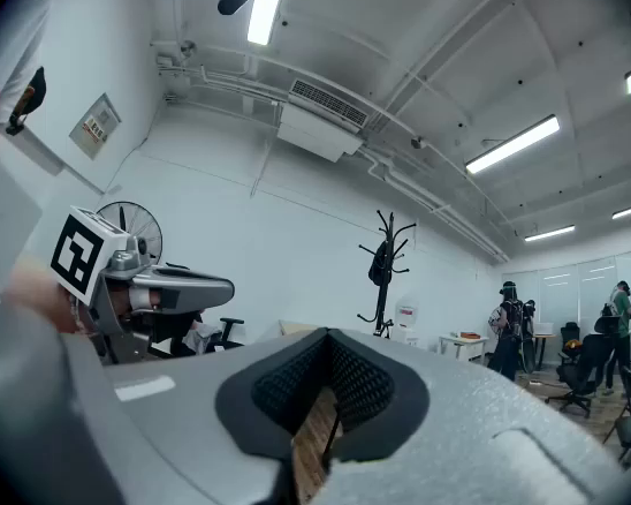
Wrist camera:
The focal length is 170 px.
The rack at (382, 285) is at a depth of 96.4 centimeters.
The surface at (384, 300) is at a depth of 94.3 centimeters.
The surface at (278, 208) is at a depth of 197.3 centimeters.
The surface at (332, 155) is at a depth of 198.8 centimeters.
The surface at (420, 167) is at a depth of 210.0 centimeters.
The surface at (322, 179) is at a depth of 220.3 centimeters.
